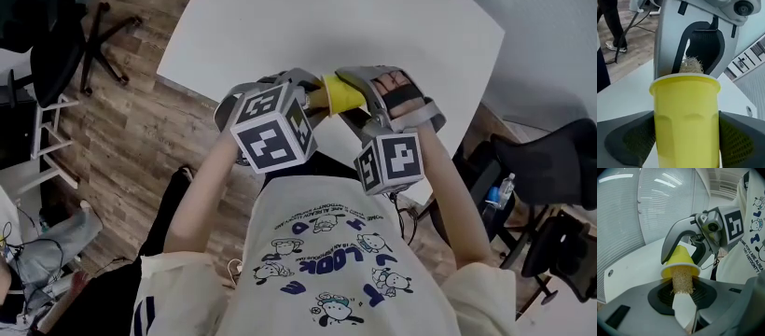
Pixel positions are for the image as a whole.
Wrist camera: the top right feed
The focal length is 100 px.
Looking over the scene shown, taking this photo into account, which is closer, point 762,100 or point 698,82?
point 698,82

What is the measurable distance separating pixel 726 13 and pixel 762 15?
1949mm

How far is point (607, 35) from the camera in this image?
0.935 metres

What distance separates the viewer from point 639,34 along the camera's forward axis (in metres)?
1.246

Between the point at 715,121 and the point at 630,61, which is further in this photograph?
the point at 630,61

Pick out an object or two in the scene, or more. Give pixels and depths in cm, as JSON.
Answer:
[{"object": "yellow cup", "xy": [686, 123], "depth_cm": 6.8}]

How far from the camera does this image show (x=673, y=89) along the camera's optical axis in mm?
72

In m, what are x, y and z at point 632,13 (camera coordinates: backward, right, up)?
(-1.301, -0.900, 1.188)

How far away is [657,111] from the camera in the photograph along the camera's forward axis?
8.0cm

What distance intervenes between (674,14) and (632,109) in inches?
8.29

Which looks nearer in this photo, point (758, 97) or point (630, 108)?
point (630, 108)

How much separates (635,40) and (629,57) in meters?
0.321

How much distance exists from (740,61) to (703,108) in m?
2.210

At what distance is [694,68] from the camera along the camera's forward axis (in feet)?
0.299

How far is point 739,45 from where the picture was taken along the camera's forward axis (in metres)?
1.556

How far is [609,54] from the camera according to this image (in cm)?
89.7

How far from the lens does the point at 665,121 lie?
7.2 cm

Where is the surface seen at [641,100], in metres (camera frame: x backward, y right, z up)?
(-0.225, -0.093, -0.041)
